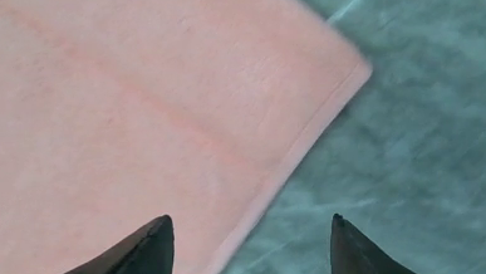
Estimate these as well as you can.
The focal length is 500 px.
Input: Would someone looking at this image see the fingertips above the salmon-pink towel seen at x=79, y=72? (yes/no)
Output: No.
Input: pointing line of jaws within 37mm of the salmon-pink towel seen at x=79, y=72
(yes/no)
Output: No.
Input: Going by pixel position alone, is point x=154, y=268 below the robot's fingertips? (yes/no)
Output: Yes.
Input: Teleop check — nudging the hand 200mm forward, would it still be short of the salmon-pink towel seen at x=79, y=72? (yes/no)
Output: No.
